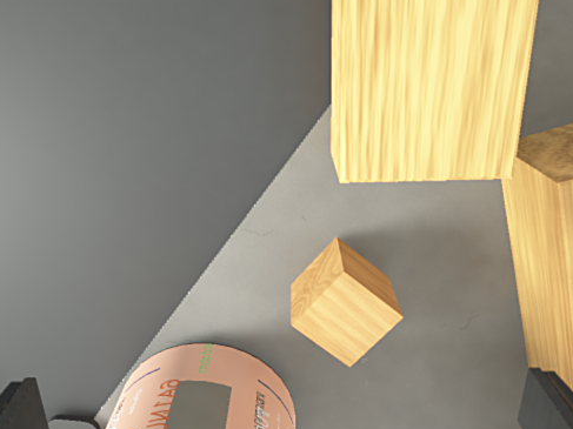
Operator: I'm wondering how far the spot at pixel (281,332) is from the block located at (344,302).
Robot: The distance from the block located at (344,302) to the spot at pixel (281,332) is 0.047 m.
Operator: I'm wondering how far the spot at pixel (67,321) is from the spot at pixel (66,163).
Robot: The distance from the spot at pixel (66,163) to the spot at pixel (67,321) is 0.067 m.
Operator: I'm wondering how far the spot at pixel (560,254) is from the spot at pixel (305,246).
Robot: The distance from the spot at pixel (305,246) to the spot at pixel (560,254) is 0.085 m.
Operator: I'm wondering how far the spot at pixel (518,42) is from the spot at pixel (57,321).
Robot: The distance from the spot at pixel (57,321) to the spot at pixel (518,42) is 0.191 m.
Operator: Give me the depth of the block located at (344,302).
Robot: The camera's distance to the block located at (344,302) comes out to 0.175 m.
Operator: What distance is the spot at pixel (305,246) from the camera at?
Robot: The spot at pixel (305,246) lies at roughly 0.200 m from the camera.
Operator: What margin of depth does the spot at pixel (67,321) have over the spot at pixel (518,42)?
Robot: Subtracting the depth of the spot at pixel (518,42) from that of the spot at pixel (67,321) gives 0.076 m.
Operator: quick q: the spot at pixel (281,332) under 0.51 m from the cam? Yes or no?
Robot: yes
